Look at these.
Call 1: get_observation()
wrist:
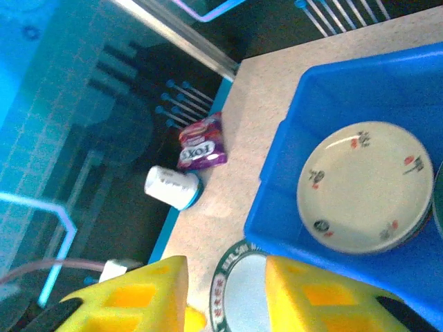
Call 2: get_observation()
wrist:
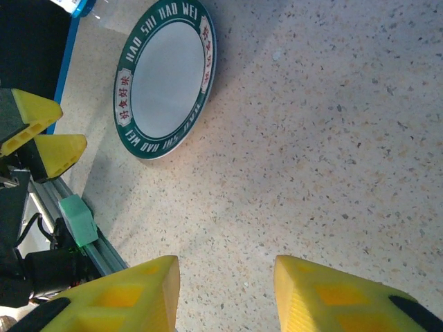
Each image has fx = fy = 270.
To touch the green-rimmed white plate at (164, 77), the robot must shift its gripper 7 cm to the left, 3 cm up and 26 cm forward.
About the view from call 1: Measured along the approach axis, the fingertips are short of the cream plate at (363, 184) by 20 cm.
